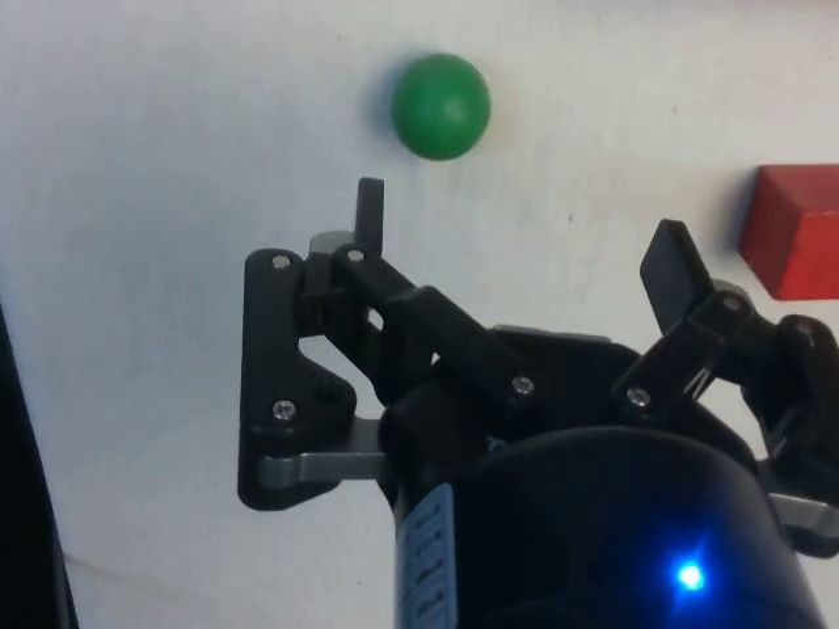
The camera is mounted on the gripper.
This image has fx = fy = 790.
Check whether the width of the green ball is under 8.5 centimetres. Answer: yes
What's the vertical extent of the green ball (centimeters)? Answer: 4.1 centimetres
